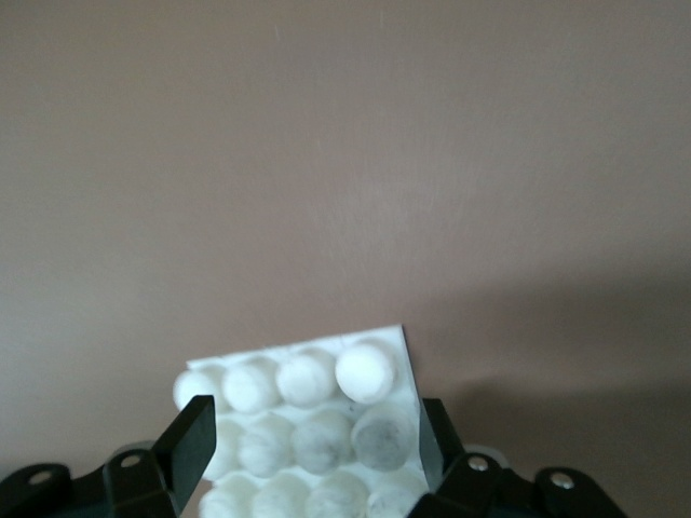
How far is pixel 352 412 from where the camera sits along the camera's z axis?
7.85 inches

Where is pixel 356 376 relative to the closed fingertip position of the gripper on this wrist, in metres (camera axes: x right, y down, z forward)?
(0.015, -0.008, 0.025)

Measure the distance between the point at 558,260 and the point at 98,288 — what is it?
28.4 cm

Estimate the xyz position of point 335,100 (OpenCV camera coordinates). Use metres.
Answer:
(-0.007, -0.084, 0.218)

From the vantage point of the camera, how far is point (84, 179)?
288 millimetres

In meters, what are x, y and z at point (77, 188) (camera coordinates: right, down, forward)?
(-0.190, -0.051, 0.291)

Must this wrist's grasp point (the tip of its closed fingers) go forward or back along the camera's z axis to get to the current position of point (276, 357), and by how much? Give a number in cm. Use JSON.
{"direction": "forward", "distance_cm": 5.6}

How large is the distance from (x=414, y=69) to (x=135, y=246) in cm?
20.2

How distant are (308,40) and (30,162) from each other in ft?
0.771

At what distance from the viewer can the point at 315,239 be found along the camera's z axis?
0.735ft

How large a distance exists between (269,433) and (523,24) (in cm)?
22.2

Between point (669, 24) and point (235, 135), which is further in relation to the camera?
point (235, 135)

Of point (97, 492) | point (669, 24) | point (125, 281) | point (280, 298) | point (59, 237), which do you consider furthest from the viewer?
point (59, 237)

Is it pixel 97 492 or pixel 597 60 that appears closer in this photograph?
pixel 97 492

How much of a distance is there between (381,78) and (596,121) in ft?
0.328

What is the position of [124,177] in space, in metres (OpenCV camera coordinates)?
(-0.147, -0.055, 0.274)

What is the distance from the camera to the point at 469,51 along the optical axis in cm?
19.3

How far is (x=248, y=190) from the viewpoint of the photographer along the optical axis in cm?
23.9

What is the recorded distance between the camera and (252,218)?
0.238m

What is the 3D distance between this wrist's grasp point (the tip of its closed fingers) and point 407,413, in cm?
4.7

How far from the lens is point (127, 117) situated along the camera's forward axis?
0.271 metres

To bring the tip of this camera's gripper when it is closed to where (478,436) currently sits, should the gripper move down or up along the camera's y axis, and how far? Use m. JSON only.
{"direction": "down", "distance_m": 0.023}

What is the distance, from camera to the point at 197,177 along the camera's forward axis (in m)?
0.252

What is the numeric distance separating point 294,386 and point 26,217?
26.1 cm

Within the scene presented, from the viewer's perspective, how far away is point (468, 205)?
195 mm

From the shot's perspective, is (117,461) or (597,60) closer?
(117,461)

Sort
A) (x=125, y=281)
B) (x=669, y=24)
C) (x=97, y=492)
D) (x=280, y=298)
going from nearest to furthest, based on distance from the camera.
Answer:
(x=97, y=492), (x=669, y=24), (x=280, y=298), (x=125, y=281)
